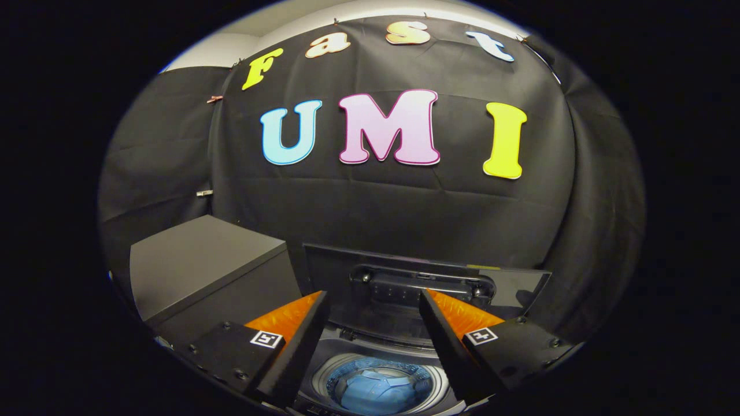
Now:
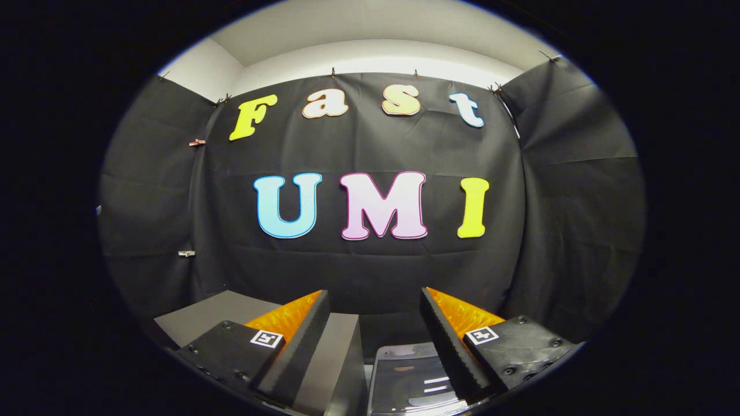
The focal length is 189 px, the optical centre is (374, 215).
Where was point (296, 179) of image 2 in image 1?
[297, 108]
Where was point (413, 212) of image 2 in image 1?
[422, 133]
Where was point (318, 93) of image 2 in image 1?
[321, 38]
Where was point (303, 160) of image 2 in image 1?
[305, 92]
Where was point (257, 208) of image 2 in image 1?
[262, 140]
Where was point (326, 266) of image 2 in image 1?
[324, 193]
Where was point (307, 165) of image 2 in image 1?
[308, 95]
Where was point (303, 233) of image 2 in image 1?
[302, 158]
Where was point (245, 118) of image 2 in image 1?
[255, 71]
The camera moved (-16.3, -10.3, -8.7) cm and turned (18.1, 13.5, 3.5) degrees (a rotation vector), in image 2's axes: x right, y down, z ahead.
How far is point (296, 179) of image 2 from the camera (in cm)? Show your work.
In image 1: (297, 108)
Lens distortion: too large to triangulate
Depth ≈ 74.6 cm
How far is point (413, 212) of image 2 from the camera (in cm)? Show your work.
In image 1: (422, 133)
Lens distortion: too large to triangulate
Depth ≈ 73.9 cm
